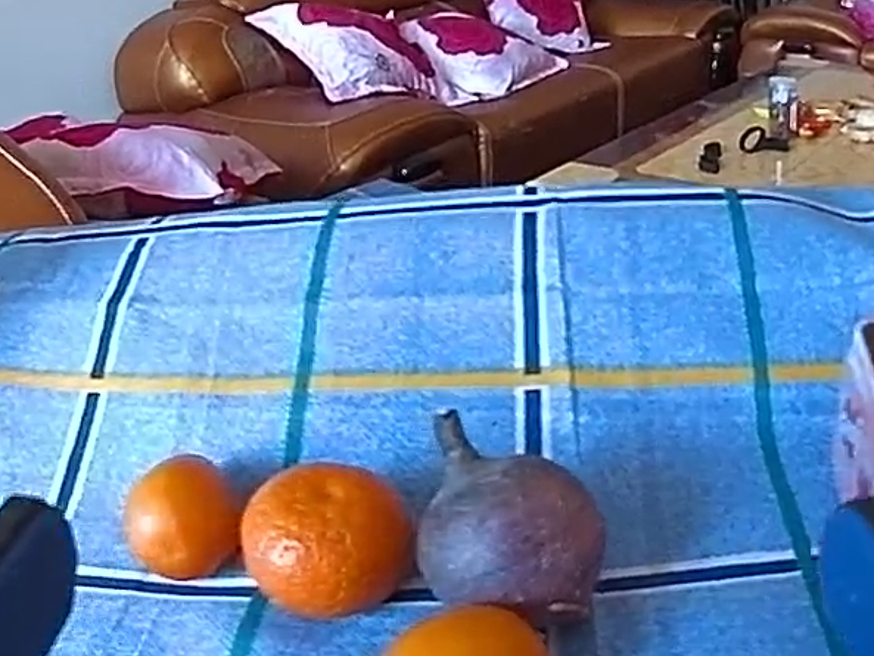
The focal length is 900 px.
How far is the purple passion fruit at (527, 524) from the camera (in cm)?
22.3
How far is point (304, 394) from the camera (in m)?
0.30
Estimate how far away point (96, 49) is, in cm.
233.1
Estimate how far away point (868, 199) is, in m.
0.34
